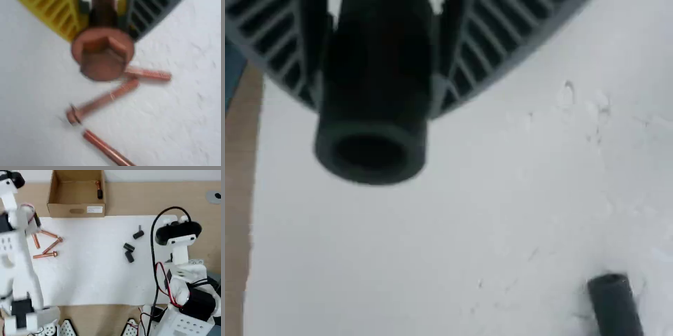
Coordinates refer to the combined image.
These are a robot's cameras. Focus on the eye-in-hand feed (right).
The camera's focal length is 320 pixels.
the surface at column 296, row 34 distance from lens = 70 millimeters
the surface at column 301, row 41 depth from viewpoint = 72 millimeters
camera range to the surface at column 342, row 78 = 75 millimeters
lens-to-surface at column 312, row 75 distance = 80 millimeters
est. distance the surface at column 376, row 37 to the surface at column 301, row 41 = 17 millimeters
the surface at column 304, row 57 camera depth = 75 millimeters
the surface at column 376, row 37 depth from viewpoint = 79 millimeters
